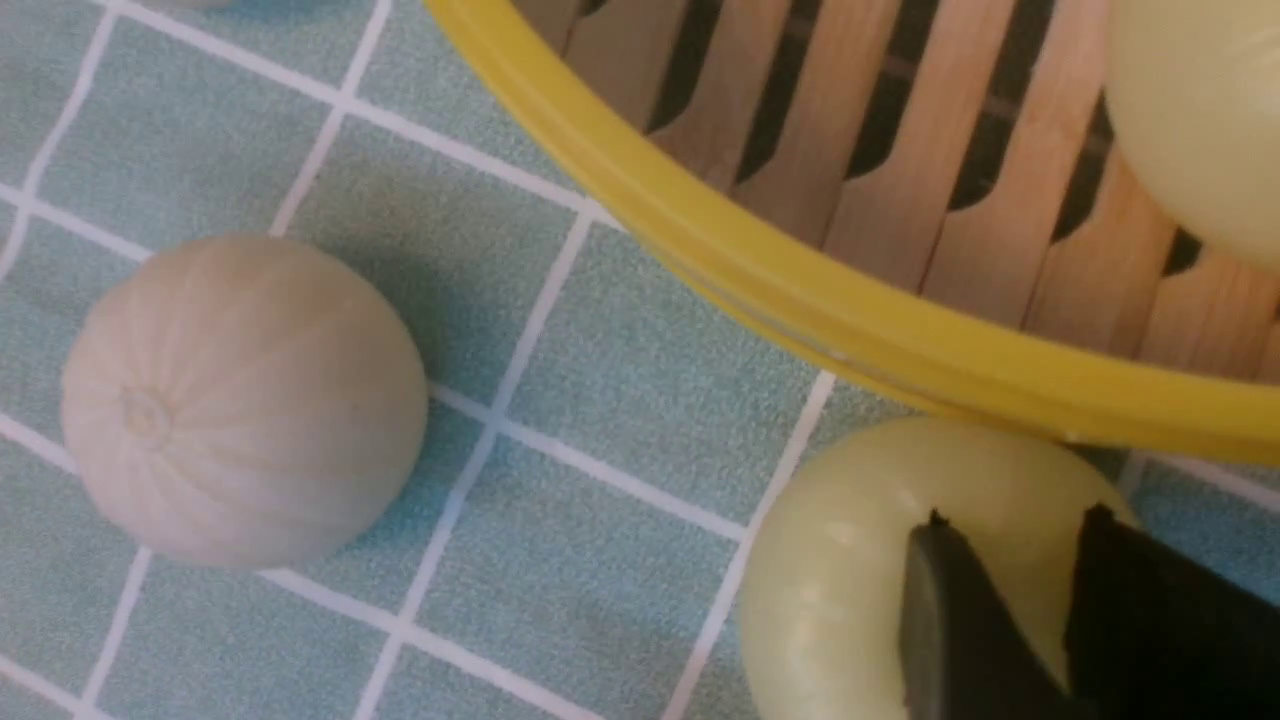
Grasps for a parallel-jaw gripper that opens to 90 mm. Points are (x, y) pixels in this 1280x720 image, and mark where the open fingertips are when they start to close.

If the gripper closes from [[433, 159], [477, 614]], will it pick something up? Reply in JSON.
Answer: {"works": false, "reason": "slips"}

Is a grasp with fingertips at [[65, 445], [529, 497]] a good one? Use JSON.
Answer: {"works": true}

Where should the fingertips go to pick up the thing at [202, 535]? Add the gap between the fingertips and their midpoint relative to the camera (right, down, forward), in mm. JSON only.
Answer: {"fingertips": [[275, 176], [309, 621]], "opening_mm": 73, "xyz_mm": [-60, 4, 150]}

